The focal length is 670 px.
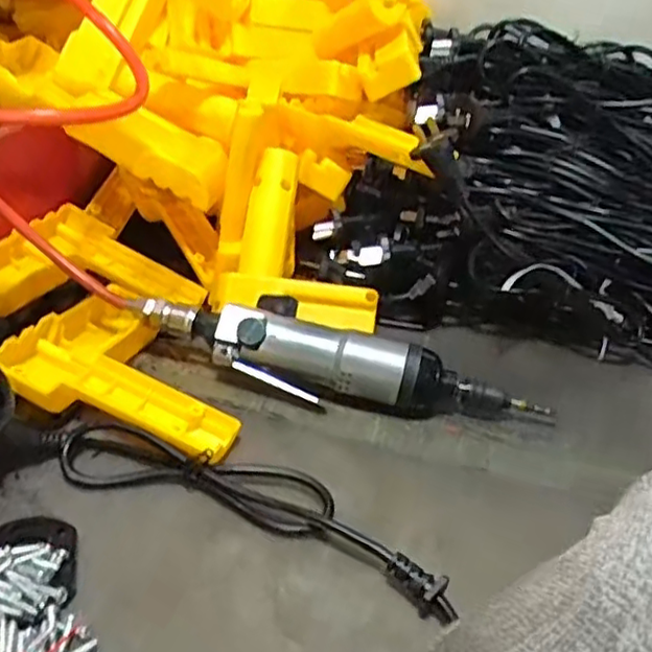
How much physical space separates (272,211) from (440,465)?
0.705ft

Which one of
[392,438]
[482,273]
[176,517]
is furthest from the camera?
[482,273]

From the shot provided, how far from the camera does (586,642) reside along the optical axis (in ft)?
0.625

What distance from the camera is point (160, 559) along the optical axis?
328mm

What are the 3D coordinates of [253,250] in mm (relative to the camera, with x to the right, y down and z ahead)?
(-52, -54, 477)

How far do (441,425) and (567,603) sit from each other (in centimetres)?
21.5

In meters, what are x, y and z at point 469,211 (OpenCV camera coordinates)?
(0.099, -0.079, 0.461)

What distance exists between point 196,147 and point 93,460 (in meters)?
0.235

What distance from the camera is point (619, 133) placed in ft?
1.765

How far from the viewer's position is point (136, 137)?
1.516ft

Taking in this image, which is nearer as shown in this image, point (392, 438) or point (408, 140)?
point (392, 438)

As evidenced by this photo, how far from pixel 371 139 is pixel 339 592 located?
12.26 inches

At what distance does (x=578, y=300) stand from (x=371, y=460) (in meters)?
0.201

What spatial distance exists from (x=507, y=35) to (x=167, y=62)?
0.297 metres

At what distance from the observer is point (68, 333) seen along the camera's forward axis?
0.432m

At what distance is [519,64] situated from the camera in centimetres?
54.6

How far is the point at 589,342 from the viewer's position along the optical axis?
1.635 feet

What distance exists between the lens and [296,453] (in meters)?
0.391

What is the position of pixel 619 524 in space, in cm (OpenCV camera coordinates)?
(9.9, 6.7, 22.6)

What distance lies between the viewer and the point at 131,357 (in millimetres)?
449

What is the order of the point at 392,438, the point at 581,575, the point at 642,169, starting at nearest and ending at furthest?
the point at 581,575, the point at 392,438, the point at 642,169

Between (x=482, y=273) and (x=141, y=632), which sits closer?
(x=141, y=632)
